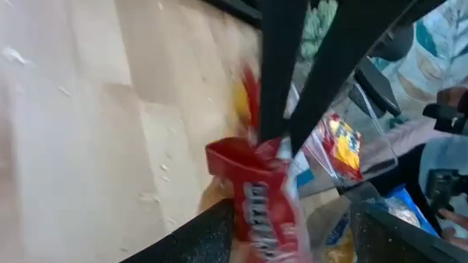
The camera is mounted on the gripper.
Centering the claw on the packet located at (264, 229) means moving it 0.4in to the left and 0.0in down.
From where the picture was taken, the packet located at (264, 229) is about 3.9in away.
